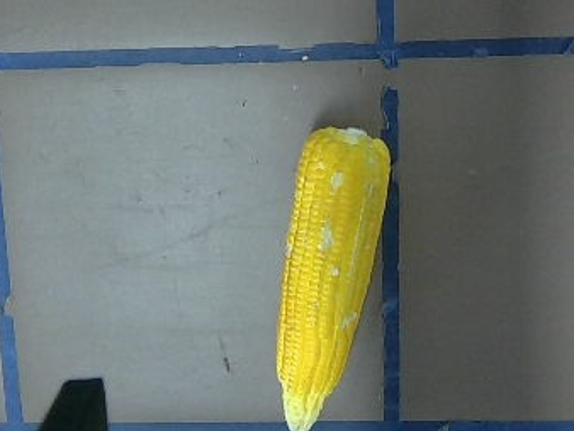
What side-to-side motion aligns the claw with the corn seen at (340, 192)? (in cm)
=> Should be 2.0 centimetres to the right.
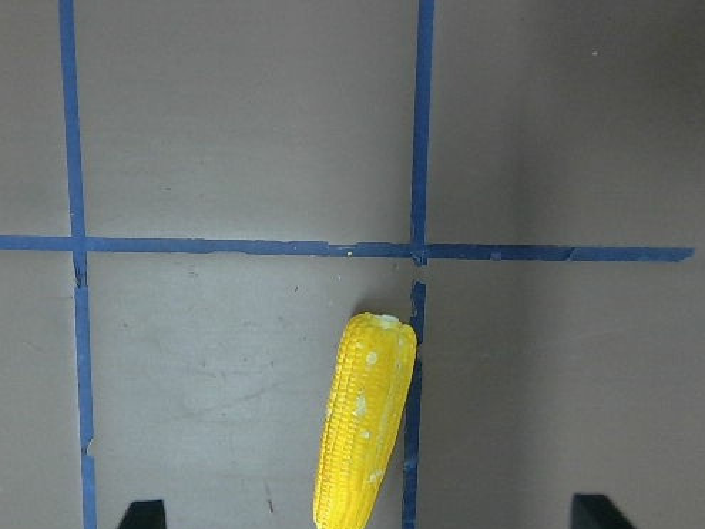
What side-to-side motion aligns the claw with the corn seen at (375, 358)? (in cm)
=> Should be 2.9 centimetres to the right.
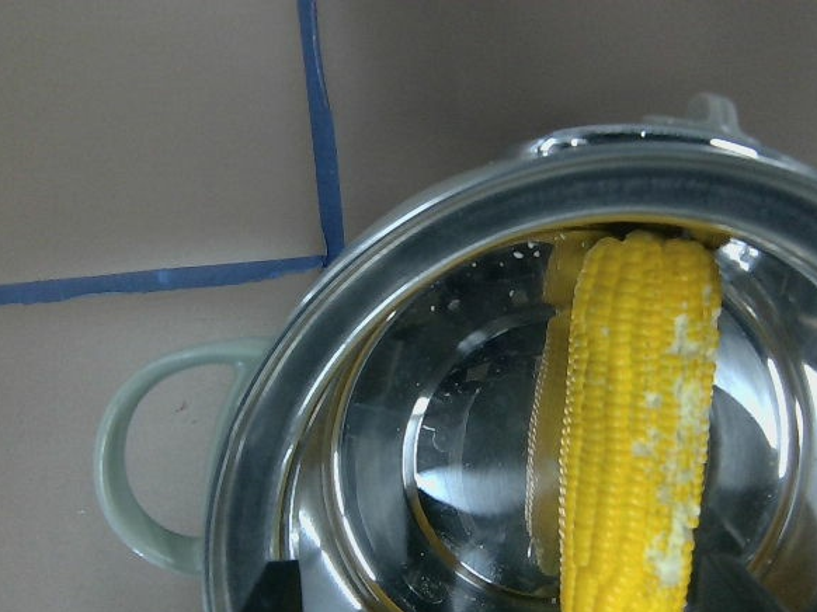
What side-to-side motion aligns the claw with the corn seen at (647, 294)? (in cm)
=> Should be 5.1 centimetres to the right.
